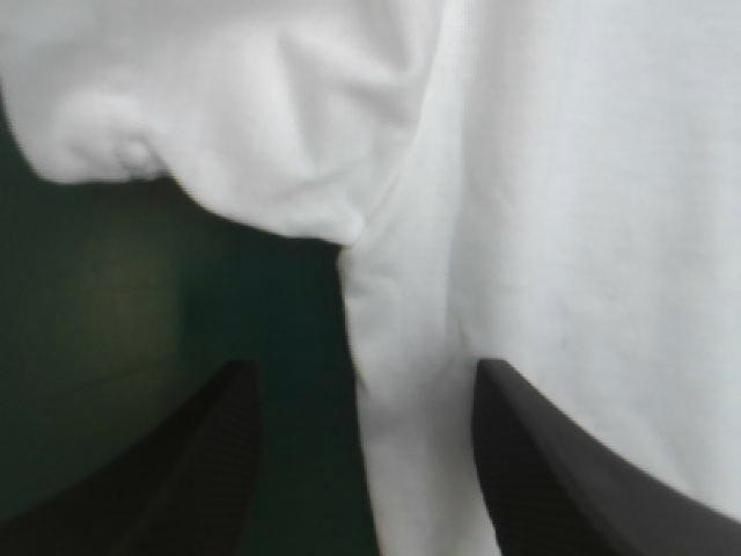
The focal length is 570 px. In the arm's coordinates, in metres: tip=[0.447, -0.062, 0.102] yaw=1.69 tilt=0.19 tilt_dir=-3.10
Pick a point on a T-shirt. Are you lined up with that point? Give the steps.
T-shirt: at (518, 167)
Going straight down, the gripper lands at: (372, 381)
Error right in the picture ~ 0.033 m
Error up in the picture ~ 0.047 m
Picture right, in the arm's axes = (cos(yaw), sin(yaw)) = (cos(1.69), sin(1.69)) = (-0.119, 0.993)
Picture up, in the arm's axes = (-sin(yaw), cos(yaw)) = (-0.993, -0.119)
Move = error right * picture right + error up * picture up = 0.033 * (-0.119, 0.993) + 0.047 * (-0.993, -0.119) = (-0.051, 0.027) m
New position = tip + move = (0.447, -0.062) + (-0.051, 0.027) = (0.396, -0.035) m
Length of the move = sqrt((-0.051)**2 + 0.027**2) = 0.058 m
Lined up (within 0.02 m)? 0.058 >= 0.02, so no
